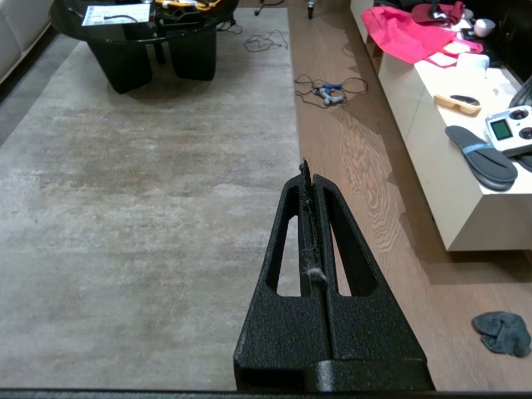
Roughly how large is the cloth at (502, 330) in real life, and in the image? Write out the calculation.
True size ≈ 12.7 cm
Endpoints: (498, 352), (506, 312)
Size in pixels = √((506 − 498)² + (352 − 312)²) = 41 px
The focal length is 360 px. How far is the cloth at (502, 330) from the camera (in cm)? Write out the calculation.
Distance = focal length × true size ÷ size in pixels = 360 × 12.7 ÷ 41 = 111.5 cm
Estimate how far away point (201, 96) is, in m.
1.962
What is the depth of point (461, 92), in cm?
124.4
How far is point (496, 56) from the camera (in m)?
1.492
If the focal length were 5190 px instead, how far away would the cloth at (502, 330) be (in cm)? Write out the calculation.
Distance = focal length × true size ÷ size in pixels = 5190 × 12.7 ÷ 41 = 1607.6 cm
